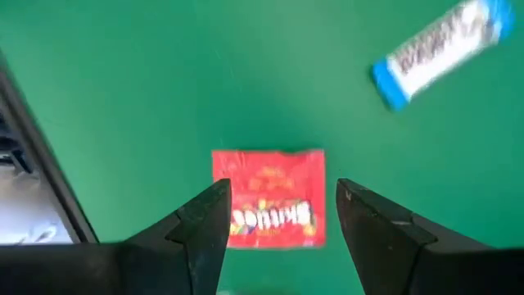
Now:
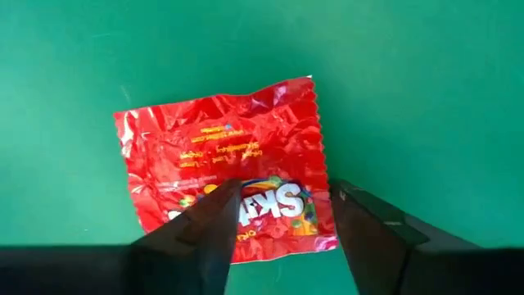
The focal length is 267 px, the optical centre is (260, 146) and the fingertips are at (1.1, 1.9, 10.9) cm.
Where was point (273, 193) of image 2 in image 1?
[295, 208]
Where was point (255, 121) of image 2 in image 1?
[292, 168]
